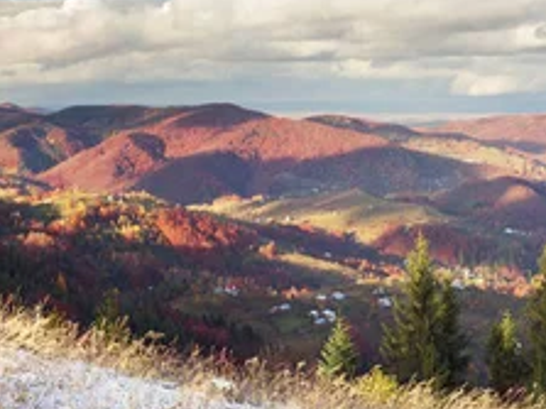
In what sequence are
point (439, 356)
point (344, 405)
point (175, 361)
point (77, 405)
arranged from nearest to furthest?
1. point (77, 405)
2. point (344, 405)
3. point (175, 361)
4. point (439, 356)

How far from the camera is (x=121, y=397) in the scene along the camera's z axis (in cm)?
1229

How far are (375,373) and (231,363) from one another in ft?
37.2

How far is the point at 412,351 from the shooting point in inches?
2071

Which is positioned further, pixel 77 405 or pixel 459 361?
pixel 459 361

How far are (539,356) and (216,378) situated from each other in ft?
108

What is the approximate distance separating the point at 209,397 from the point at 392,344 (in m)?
42.1

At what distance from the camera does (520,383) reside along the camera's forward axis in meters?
49.6

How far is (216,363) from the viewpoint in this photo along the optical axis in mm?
17607

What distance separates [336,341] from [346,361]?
2.06 m

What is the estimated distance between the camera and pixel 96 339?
15649 millimetres

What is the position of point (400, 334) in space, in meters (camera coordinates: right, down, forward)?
(7.98, 8.22, 53.17)

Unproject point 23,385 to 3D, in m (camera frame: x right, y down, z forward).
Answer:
(-3.67, 2.66, 11.82)

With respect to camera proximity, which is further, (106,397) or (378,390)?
(378,390)

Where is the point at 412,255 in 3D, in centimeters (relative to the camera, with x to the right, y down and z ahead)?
(858, 319, 5220)

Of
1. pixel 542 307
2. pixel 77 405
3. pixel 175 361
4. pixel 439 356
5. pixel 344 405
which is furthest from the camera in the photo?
pixel 439 356

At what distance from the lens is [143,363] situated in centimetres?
1527

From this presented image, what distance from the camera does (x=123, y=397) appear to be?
12.3 metres

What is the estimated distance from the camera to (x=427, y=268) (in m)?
51.9

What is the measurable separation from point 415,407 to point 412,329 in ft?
126

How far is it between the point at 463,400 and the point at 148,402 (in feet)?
22.0

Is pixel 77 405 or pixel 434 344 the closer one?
pixel 77 405

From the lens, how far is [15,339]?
48.3ft
